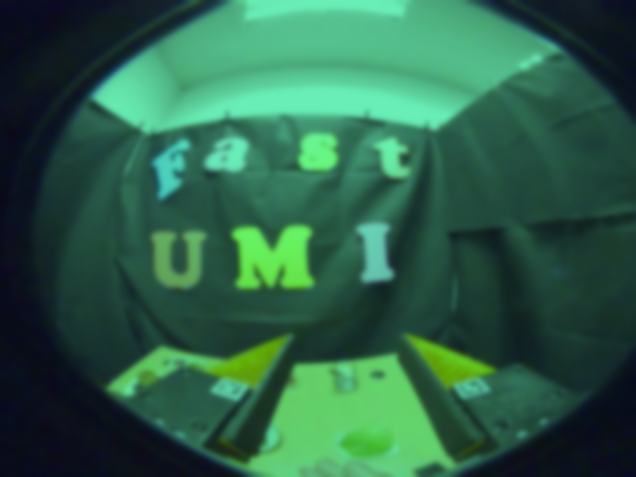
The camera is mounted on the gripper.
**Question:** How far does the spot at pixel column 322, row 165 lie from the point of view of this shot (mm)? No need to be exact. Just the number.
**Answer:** 982

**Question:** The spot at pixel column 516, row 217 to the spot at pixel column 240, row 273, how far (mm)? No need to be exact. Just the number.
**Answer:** 1182

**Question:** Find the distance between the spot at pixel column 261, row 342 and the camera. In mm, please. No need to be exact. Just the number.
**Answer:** 837

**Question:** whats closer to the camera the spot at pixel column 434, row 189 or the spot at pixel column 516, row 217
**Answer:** spot at pixel column 516, row 217

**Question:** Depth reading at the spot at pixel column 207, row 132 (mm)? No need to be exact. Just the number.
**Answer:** 945

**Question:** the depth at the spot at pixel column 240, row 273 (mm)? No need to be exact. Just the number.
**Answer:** 895

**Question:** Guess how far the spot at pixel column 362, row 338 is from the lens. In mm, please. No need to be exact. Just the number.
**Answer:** 892

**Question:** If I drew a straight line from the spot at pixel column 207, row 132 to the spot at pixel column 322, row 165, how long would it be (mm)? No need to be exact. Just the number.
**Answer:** 740

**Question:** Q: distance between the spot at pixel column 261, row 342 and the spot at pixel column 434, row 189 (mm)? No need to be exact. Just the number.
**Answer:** 1224

